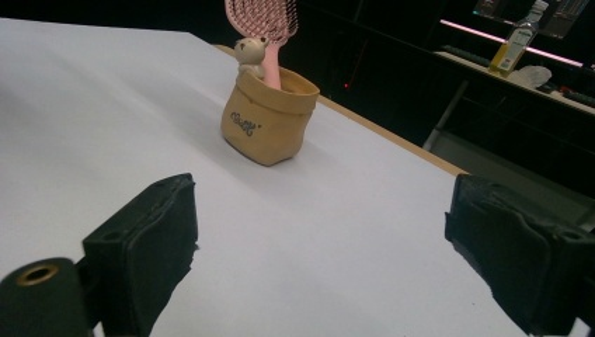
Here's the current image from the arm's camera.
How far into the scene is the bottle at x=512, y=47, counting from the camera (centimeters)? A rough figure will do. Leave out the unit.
107

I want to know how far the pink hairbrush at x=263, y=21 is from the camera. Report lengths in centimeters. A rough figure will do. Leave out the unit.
30

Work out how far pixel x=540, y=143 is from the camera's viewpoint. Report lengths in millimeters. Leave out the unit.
1531

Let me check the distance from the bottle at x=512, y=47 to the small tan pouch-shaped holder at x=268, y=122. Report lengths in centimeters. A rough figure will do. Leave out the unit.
119

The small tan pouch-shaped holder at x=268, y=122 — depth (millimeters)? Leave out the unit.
272

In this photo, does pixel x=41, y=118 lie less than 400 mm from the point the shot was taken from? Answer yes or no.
yes

